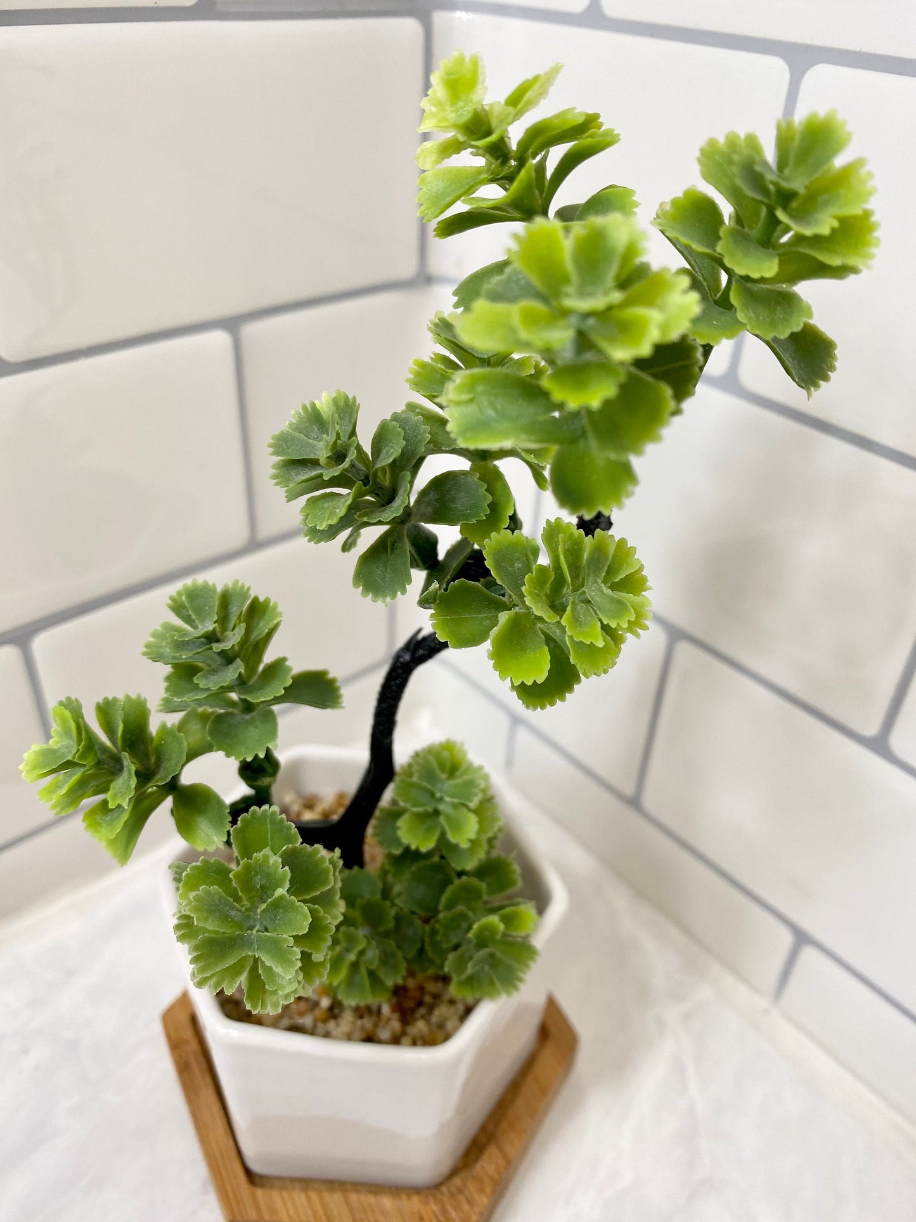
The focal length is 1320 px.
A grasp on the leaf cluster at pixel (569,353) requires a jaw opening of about 4.0 cm.
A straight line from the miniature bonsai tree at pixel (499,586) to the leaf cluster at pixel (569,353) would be 6.4 cm long.
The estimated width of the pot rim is 7.6 cm.
